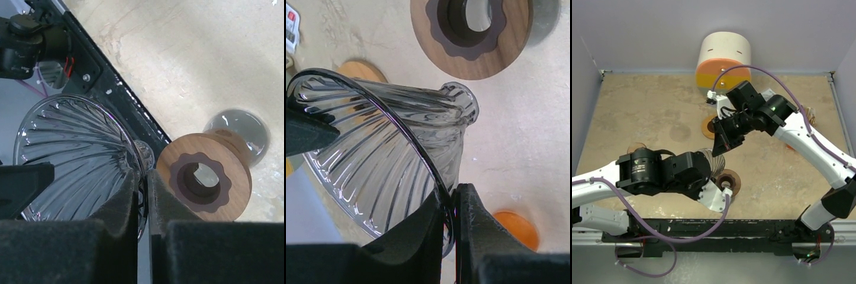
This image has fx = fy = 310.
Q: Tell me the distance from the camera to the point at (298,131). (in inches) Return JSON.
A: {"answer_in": 6.5}
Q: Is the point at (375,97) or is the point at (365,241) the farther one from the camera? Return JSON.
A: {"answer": "point at (365,241)"}
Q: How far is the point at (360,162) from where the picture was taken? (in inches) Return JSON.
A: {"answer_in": 7.7}
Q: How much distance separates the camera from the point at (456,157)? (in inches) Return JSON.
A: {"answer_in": 6.3}
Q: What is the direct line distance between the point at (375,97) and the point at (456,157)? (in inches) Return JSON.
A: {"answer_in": 2.1}
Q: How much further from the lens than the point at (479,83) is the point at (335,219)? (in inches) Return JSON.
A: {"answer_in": 15.2}
